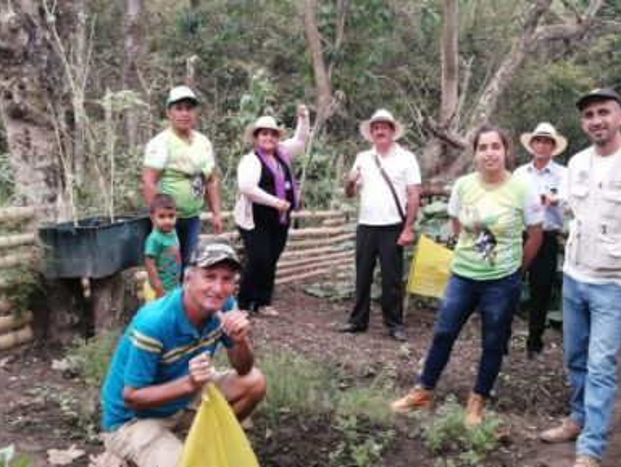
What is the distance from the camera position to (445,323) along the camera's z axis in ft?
12.8

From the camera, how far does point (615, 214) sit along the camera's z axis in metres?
3.23

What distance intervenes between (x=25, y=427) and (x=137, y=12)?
1022 centimetres

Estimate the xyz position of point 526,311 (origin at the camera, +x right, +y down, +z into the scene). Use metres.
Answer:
(1.80, 0.65, 6.49)

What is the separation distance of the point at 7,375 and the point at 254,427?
5.25 feet

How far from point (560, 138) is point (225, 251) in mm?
3228

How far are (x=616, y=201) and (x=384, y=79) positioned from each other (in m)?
11.8

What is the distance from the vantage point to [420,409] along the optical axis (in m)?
4.03

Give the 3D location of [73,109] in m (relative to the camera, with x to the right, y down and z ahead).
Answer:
(-1.46, -0.77, 5.03)

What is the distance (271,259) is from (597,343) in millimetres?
2769

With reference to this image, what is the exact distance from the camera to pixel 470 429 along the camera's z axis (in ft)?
11.9

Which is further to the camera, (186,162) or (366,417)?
(186,162)

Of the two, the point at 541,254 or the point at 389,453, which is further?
the point at 541,254

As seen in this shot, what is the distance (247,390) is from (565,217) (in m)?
3.79

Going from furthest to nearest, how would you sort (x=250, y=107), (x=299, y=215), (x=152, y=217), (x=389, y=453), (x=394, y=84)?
(x=394, y=84) > (x=250, y=107) > (x=299, y=215) > (x=152, y=217) > (x=389, y=453)

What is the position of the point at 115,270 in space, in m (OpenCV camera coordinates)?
(-1.11, 0.21, 4.65)

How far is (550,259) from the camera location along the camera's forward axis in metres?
5.22

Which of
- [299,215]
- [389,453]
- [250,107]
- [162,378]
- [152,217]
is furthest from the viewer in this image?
[250,107]

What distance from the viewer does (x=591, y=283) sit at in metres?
3.31

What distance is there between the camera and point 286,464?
339cm

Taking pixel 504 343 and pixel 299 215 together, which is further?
pixel 299 215

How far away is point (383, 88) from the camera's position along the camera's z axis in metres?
14.9

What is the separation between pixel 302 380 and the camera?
3.88 meters
